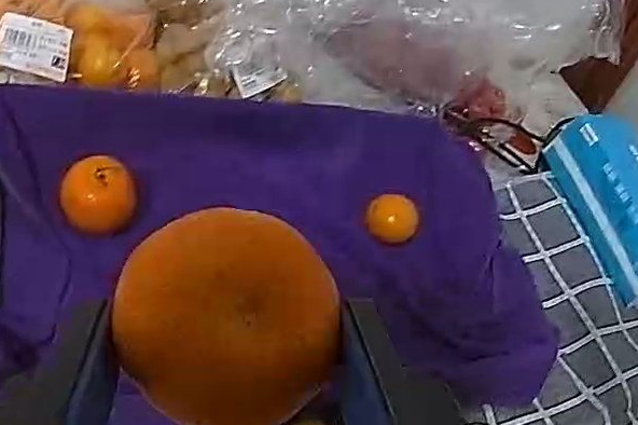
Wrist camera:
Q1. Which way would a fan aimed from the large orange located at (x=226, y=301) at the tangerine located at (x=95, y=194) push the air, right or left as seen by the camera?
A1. left

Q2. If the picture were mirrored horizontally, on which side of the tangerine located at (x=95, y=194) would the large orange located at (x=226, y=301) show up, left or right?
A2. left

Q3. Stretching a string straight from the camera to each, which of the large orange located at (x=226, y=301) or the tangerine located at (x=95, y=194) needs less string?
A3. the large orange

